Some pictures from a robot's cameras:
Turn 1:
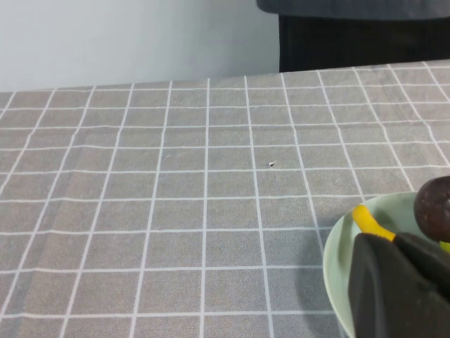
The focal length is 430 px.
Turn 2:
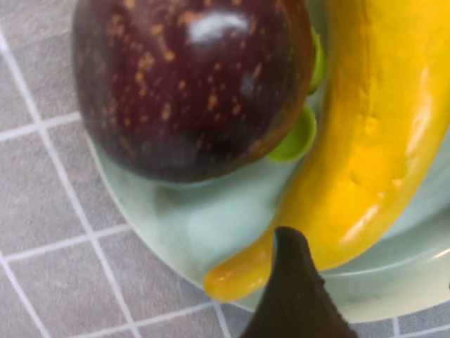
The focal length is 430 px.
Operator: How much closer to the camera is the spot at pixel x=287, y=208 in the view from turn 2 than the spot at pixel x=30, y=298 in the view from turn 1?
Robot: 163 mm
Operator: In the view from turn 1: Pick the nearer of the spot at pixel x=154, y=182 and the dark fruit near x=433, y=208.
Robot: the dark fruit near x=433, y=208
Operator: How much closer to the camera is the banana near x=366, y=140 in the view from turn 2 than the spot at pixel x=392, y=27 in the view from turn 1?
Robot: 445 mm
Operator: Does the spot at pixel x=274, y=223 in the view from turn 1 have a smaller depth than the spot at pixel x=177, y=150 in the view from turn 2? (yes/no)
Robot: no
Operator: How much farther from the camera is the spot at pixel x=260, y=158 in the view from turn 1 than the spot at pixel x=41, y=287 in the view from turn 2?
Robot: 252 mm
